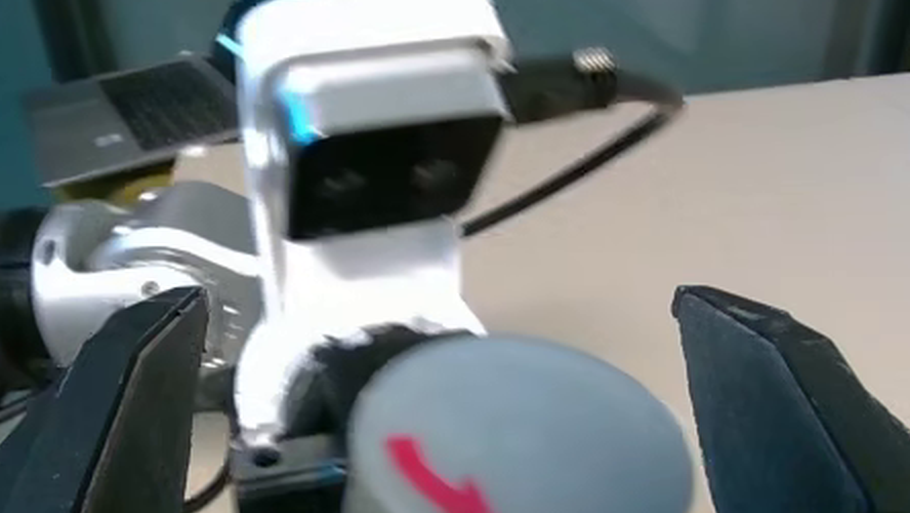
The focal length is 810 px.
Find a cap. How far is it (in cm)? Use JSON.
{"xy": [521, 464], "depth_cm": 11.6}
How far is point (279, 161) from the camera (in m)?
0.152
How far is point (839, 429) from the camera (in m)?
0.085
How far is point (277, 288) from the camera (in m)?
0.199
